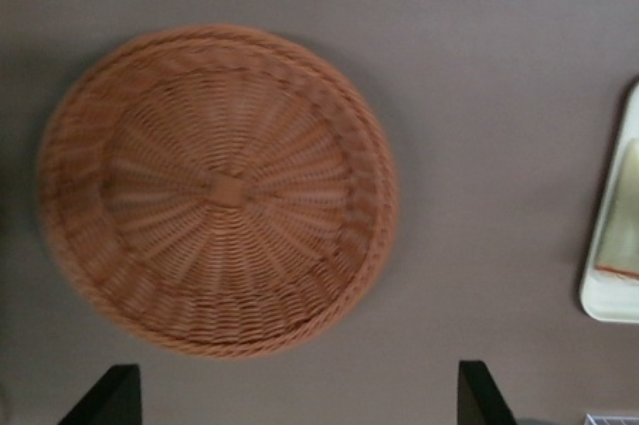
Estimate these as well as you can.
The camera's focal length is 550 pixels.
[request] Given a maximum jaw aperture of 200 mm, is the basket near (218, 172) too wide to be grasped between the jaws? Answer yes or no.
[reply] Yes
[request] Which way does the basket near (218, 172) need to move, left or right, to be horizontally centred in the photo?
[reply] Right
